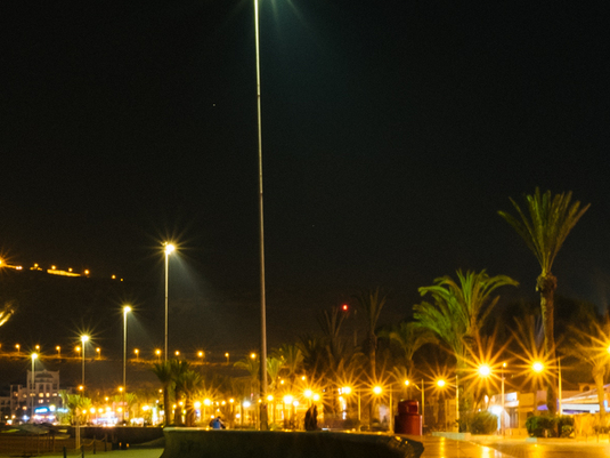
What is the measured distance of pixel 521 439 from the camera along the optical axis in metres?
44.8

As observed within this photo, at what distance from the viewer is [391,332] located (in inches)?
3022

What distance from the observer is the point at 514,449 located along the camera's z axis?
29227 mm

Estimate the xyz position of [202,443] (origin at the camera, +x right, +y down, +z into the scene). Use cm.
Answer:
(-318, 659, 3595)

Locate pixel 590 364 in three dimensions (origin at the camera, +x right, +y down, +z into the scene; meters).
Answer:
(18.71, 8.97, 78.56)

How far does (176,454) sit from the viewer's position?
40.2 m

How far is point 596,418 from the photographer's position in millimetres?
49105

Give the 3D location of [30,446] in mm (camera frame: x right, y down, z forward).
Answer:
(-14822, 11673, 62509)

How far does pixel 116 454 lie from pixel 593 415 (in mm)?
25048

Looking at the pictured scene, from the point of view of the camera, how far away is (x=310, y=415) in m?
40.4

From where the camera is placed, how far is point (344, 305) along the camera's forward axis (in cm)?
6243

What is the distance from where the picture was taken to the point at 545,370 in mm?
48369

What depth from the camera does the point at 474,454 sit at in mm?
22353
